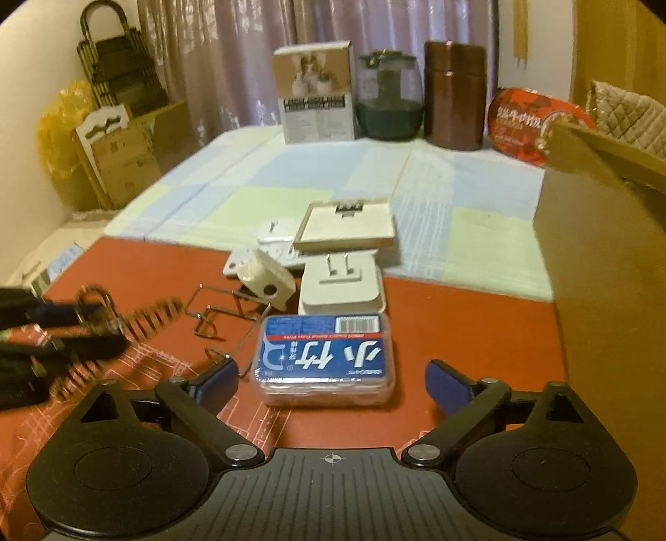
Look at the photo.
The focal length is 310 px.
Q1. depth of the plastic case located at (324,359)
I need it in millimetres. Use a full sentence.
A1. The distance from the camera to the plastic case located at (324,359) is 175 mm.

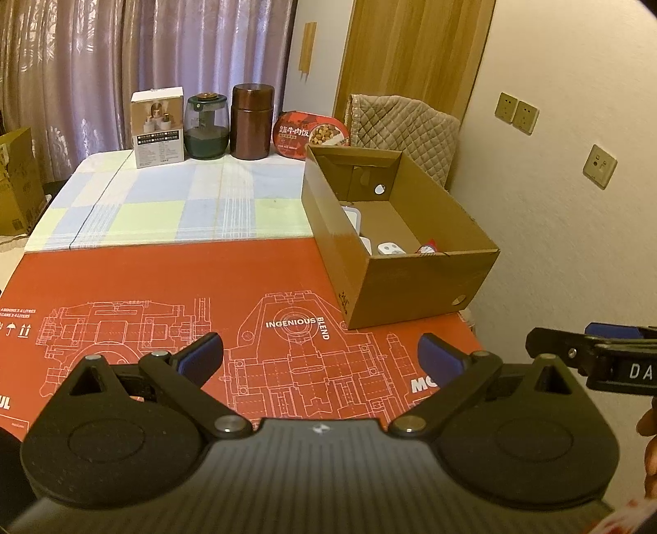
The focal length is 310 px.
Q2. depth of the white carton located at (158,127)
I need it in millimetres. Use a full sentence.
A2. The distance from the camera to the white carton located at (158,127) is 618 mm.

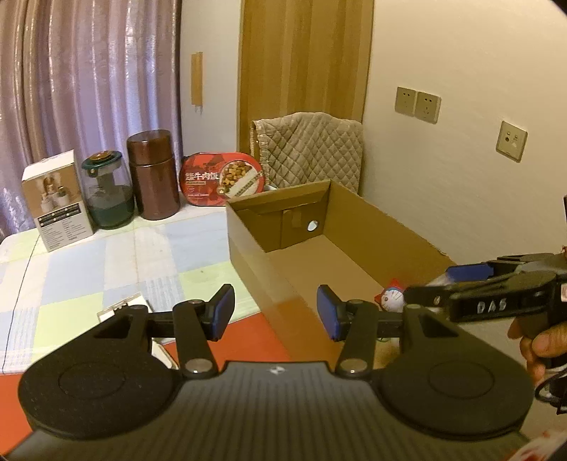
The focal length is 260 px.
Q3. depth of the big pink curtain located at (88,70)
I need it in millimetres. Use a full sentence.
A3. The distance from the camera to the big pink curtain located at (88,70) is 897 mm.

